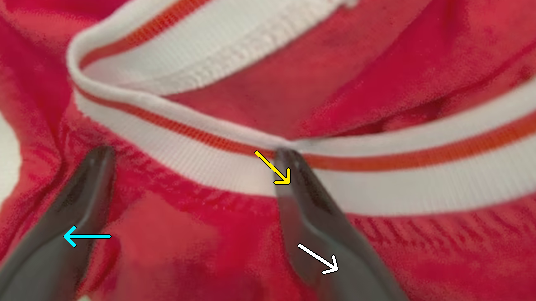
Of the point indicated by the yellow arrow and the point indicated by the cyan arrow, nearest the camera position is the point indicated by the cyan arrow.
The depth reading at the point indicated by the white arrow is 8 cm.
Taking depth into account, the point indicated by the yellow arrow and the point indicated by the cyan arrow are 5 cm apart.
